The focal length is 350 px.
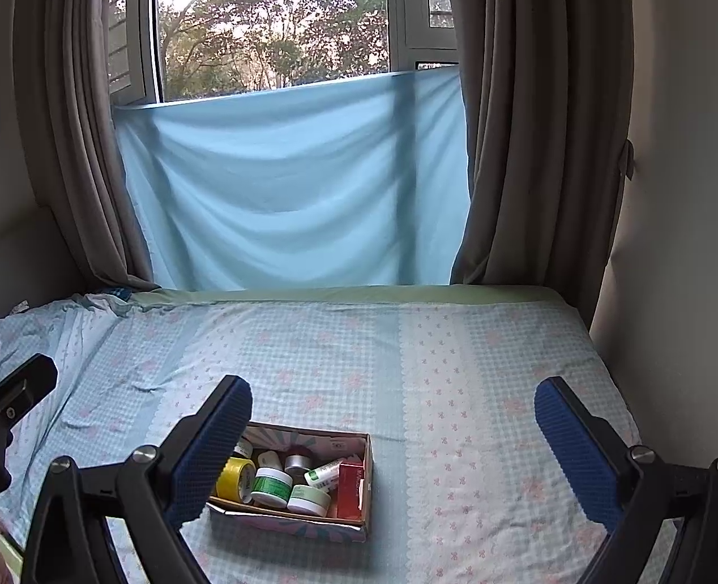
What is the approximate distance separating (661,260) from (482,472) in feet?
2.22

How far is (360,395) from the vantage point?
0.75 meters

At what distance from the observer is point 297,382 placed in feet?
2.60

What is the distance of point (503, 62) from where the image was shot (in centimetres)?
63.2

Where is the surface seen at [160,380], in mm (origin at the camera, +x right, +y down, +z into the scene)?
(-543, 239, 813)

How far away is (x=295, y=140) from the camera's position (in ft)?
3.38

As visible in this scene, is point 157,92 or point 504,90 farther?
point 157,92

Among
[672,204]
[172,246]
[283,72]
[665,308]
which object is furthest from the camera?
[172,246]

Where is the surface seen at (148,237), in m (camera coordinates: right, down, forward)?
(-0.916, -0.225, 1.294)

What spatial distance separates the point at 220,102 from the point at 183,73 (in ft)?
0.75

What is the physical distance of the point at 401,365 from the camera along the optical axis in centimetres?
80.3

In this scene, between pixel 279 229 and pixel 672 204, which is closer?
pixel 672 204

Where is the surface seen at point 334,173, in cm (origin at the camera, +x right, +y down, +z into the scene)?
(-8.2, -38.4, 108.3)

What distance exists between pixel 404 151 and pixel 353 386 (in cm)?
71.5

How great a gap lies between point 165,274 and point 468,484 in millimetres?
1434

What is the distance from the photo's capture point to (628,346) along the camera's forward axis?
780 mm

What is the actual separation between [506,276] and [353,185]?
57.2 cm

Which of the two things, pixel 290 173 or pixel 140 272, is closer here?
pixel 290 173

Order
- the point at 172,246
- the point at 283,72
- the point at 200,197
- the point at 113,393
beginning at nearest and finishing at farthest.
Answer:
the point at 113,393, the point at 283,72, the point at 200,197, the point at 172,246

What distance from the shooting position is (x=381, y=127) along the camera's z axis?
38.69 inches

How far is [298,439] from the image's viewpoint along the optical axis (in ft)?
1.96

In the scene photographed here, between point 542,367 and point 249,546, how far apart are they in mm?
737

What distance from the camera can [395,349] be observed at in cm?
84.9
